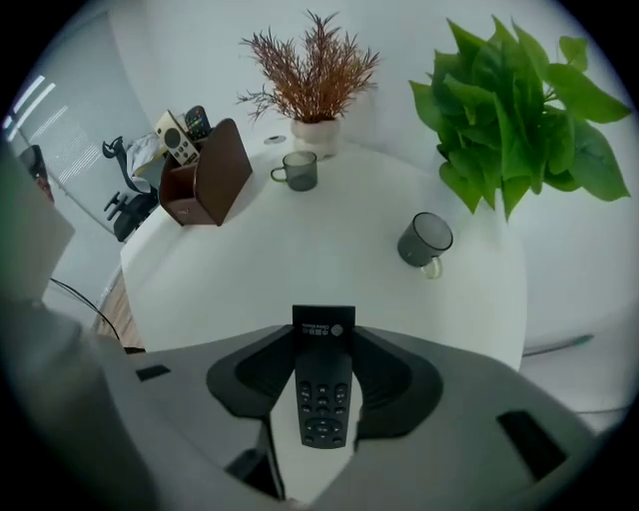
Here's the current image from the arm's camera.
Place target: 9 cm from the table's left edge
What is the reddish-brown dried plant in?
The reddish-brown dried plant is in a white pot.
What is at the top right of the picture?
A green leafy plant
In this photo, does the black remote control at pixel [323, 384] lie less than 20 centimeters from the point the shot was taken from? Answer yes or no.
Yes
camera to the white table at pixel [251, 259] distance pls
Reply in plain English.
Close to 19.5 centimeters.
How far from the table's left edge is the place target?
The place target is 9 cm from the table's left edge.
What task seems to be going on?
Moving a remote control with a gripper
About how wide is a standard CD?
A standard CD is about 12 cm across.
